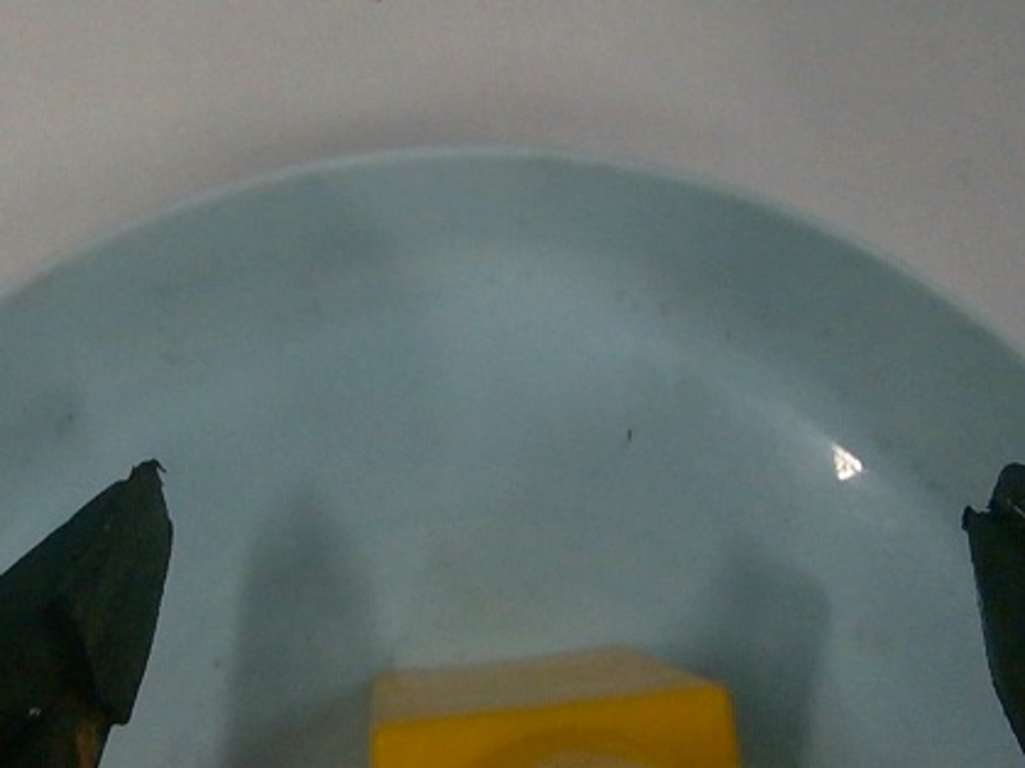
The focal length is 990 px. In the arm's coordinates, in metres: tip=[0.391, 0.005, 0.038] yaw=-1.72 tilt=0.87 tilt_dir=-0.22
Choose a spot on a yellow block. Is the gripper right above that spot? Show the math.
Yellow block: pixel (558, 764)
Where the gripper would land: (535, 540)
Error right in the image ≈ -0.005 m (measured in the arm's xy plane; from this camera angle, the point appears right of the landing spot)
Error up in the image ≈ -0.022 m
Image right, in the arm's axes = (cos(yaw), sin(yaw)) = (cos(-1.72), sin(-1.72)) = (-0.149, -0.989)
Image up, in the arm's axes = (-sin(yaw), cos(yaw)) = (0.989, -0.149)
Move = error right × image right + error up × image up = -0.005 × (-0.149, -0.989) + (-0.022) × (0.989, -0.149) = (-0.021, 0.008) m
Goal = tip + move = (0.391, 0.005) + (-0.021, 0.008) = (0.370, 0.013) m
Length of the move = √((-0.021)² + 0.008²) = 0.022 m
Lined up (within 0.02 m)? 0.022 ≥ 0.02, so no
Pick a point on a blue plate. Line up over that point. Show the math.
Blue plate: pixel (485, 375)
Where the gripper would land: (535, 540)
Error right in the image ≈ -0.006 m
Error up in the image ≈ 0.020 m
Image right, in the arm's axes = (cos(yaw), sin(yaw)) = (cos(-1.72), sin(-1.72)) = (-0.149, -0.989)
Image up, in the arm's axes = (-sin(yaw), cos(yaw)) = (0.989, -0.149)
Move = error right × image right + error up × image up = -0.006 × (-0.149, -0.989) + 0.020 × (0.989, -0.149) = (0.021, 0.003) m
Goal = tip + move = (0.391, 0.005) + (0.021, 0.003) = (0.412, 0.008) m
Length of the move = √(0.021² + 0.003²) = 0.021 m
Already lined up (within 0.02 m)? 0.021 ≥ 0.02, so no
